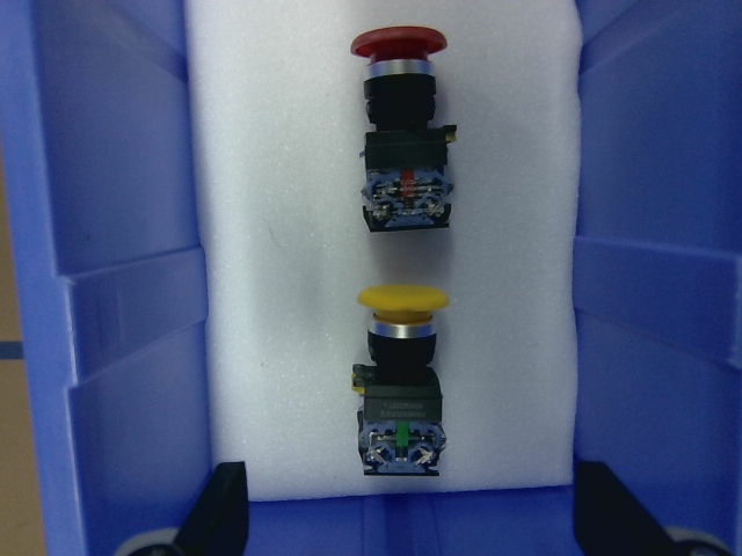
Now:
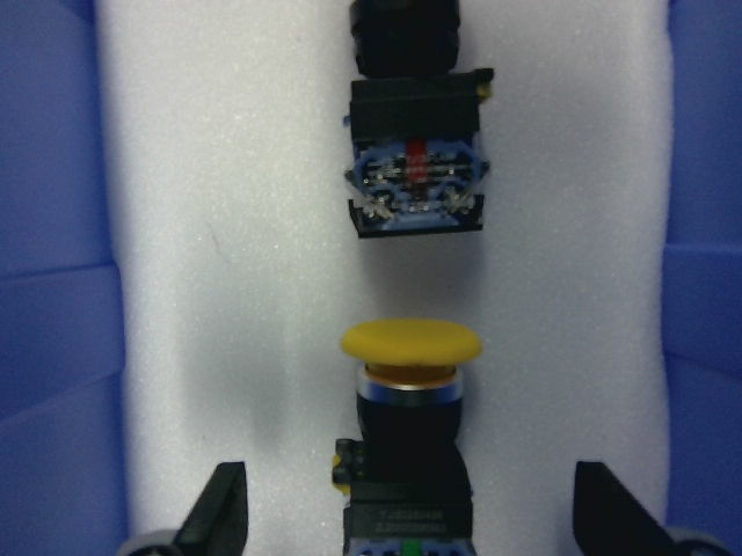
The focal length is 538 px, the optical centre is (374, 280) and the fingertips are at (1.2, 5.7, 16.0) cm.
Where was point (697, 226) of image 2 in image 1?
[596, 224]
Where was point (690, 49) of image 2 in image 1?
[592, 104]
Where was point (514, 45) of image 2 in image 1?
[473, 101]
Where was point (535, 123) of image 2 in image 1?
[487, 153]
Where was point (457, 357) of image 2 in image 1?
[432, 308]
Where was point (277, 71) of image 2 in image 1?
[313, 116]
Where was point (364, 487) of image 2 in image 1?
[373, 388]
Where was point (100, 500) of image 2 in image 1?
[190, 408]
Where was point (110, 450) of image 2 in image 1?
[200, 371]
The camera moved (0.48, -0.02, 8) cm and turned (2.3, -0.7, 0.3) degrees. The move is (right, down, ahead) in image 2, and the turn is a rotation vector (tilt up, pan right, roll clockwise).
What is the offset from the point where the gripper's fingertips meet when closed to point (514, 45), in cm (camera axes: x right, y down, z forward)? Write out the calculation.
In image 1: (473, 101)
Lens distortion: small
Without the rotation = (473, 101) rotated by (-2.3, 0.7, -0.3) degrees = (478, 124)
Parallax in y = 124 - 45 = 79 px
Pixels from centre = 124 - 280 = -156 px
Depth = (focal length * move down - pixels from centre * move ahead) / parallax = (538 * (-0.02) - (-156) * 8) / 79 = (-10.76 - (-1248)) / 79 = 1237.24 / 79 = 15.7 cm
Right of the camera = (x - centre x) * depth / focal length = (514 - 374) * 15.7 / 538 = 4.1 cm
Down from the camera = (y - centre y) * depth / focal length = (45 - 280) * 15.7 / 538 = -6.9 cm
From the fingertips = (right, down, depth) - fingertips = (4.1, -6.9, 15.7) - (1.2, 5.7, 16.0) = (2.9, -12.6, -0.3) cm
Between the fingers? no
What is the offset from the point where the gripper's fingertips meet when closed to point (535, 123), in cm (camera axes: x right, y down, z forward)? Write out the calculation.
In image 1: (487, 153)
Lens distortion: small
Without the rotation = (487, 153) rotated by (-2.3, 0.7, -0.3) degrees = (492, 175)
Parallax in y = 175 - 123 = 52 px
Pixels from centre = 175 - 280 = -105 px
Depth = (focal length * move down - pixels from centre * move ahead) / parallax = (538 * (-0.02) - (-105) * 8) / 52 = (-10.76 - (-840)) / 52 = 829.24 / 52 = 15.9 cm
Right of the camera = (x - centre x) * depth / focal length = (535 - 374) * 15.9 / 538 = 4.8 cm
Down from the camera = (y - centre y) * depth / focal length = (123 - 280) * 15.9 / 538 = -4.6 cm
From the fingertips = (right, down, depth) - fingertips = (4.8, -4.6, 15.9) - (1.2, 5.7, 16.0) = (3.6, -10.3, -0.1) cm
Between the fingers? no
